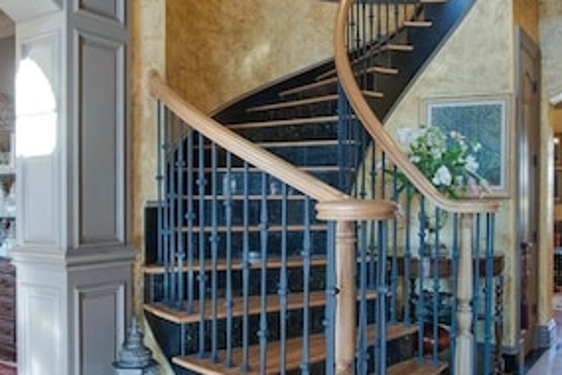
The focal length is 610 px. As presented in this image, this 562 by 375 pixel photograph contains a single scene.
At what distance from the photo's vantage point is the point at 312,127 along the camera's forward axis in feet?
13.9

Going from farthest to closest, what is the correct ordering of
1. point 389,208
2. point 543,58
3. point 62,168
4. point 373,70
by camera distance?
point 543,58, point 373,70, point 62,168, point 389,208

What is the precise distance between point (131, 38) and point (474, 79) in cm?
279

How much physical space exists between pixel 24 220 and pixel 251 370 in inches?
51.7

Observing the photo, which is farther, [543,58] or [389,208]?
[543,58]

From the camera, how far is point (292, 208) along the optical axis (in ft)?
12.5

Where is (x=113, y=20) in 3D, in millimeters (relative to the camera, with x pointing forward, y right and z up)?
(2975, -832, 815)

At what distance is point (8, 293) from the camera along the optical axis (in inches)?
182

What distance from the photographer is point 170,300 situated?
9.80 feet

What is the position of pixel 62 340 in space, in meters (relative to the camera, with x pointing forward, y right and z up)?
(2.66, -0.99, -0.69)

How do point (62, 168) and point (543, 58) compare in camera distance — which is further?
point (543, 58)

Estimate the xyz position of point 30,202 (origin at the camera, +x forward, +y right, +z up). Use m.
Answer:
(2.84, -1.20, -0.07)

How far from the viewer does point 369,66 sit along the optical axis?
488cm

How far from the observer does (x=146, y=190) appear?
10.3 feet

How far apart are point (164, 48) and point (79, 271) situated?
126 centimetres

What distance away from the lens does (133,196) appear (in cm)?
307

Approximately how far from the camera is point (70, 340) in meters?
2.67

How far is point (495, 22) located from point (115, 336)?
142 inches

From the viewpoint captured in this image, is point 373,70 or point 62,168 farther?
point 373,70

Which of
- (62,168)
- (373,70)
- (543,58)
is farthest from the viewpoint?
(543,58)

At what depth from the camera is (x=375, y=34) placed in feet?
17.5

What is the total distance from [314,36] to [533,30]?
74.0 inches

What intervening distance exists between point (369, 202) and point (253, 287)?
4.34 feet
